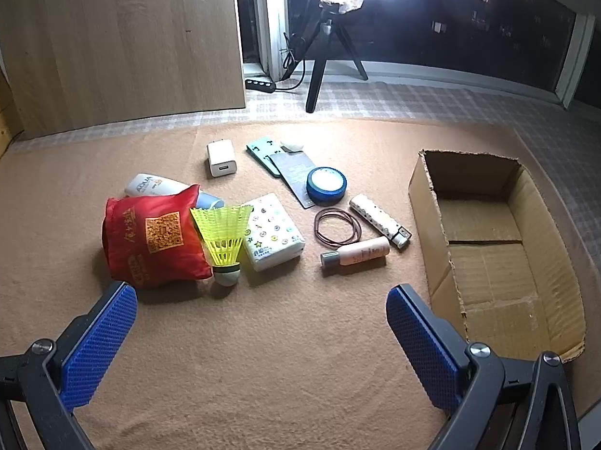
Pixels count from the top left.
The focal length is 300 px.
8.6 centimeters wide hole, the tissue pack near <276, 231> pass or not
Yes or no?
yes
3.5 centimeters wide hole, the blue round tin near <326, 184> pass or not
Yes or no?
no
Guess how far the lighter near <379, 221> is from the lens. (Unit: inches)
It's about 12.5 inches away.
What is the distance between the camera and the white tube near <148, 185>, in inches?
Close to 14.6 inches.
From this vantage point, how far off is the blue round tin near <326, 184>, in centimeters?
Maybe 35.9 centimeters.
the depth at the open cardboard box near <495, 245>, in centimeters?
Looks like 27.7 centimeters.
